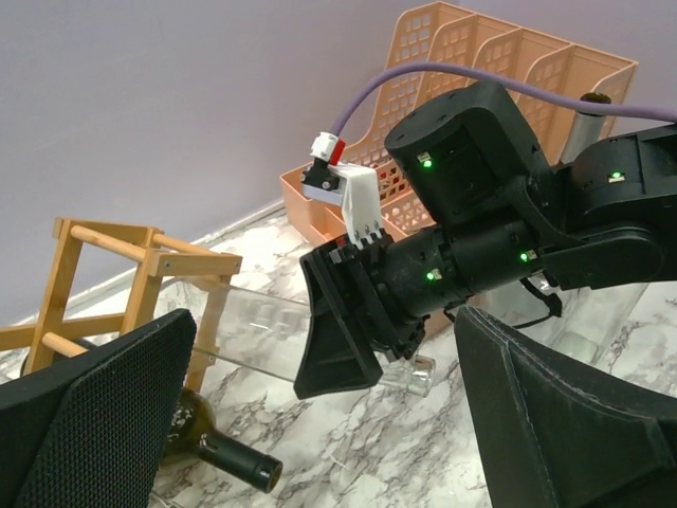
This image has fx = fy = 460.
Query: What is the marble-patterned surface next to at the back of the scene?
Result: A plain, pale wall
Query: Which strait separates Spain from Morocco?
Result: The Strait of Gibraltar separates Spain from Morocco.
Query: Given the surface at (422, 439) and the surface at (297, 217), return the one closer to the camera.
Result: The surface at (422, 439).
Query: The spot at (212, 446) vs the surface at (157, 433): is the first one nearer the camera?
Result: Nope.
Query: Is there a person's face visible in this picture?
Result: No, there isn't.
Query: Depth-wise, which is further back, the surface at (607, 417) or the surface at (621, 342)?
Result: The surface at (621, 342).
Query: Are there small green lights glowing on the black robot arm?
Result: Yes, several small green lights are lit on the arm.
Query: Work out how far the surface at (94, 372) is from the camera's viewpoint. Answer in centimetres.
Result: 9.1 centimeters.
